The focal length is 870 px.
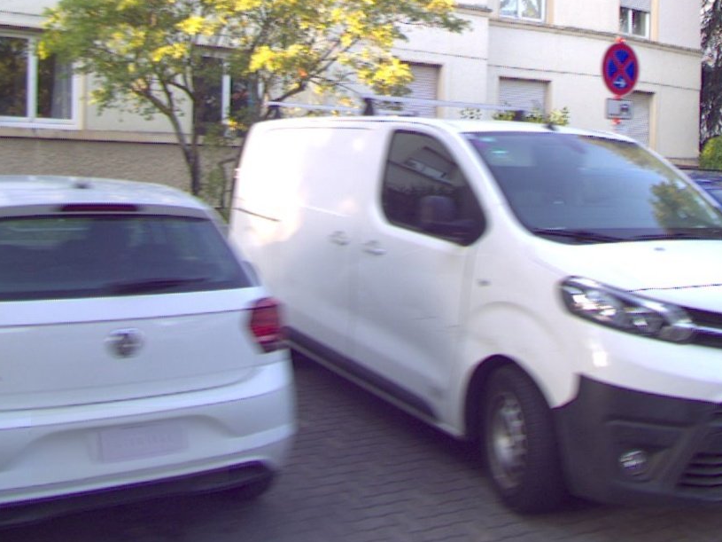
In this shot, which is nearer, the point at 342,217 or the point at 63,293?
the point at 63,293

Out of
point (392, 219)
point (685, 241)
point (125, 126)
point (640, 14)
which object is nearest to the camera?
point (685, 241)

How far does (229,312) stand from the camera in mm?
3599

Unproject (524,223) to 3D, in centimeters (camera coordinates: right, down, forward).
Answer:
(80, -23, 423)

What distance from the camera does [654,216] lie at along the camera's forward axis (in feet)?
14.6

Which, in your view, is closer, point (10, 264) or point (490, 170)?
point (10, 264)

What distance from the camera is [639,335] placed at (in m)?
3.72

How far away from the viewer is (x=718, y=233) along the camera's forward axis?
4.56 metres

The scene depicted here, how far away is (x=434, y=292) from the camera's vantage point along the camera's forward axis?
456 centimetres

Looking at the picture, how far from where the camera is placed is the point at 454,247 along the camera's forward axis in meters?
4.41

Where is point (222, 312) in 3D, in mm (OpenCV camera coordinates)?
(-563, 160, 3588)

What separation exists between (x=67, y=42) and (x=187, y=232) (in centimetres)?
812

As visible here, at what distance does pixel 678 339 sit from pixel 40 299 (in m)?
2.58

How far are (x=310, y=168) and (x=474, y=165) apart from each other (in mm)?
1761

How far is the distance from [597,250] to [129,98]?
1163 cm

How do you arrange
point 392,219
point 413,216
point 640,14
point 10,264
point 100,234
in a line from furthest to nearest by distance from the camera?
point 640,14 → point 392,219 → point 413,216 → point 100,234 → point 10,264

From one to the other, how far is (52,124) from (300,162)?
10.6m

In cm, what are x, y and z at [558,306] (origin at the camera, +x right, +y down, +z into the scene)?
(87, 15, 386)

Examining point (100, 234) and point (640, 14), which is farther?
point (640, 14)

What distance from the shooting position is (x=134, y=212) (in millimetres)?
3732

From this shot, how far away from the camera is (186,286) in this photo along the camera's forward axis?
3.59m

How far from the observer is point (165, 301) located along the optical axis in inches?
136

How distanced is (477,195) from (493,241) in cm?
27
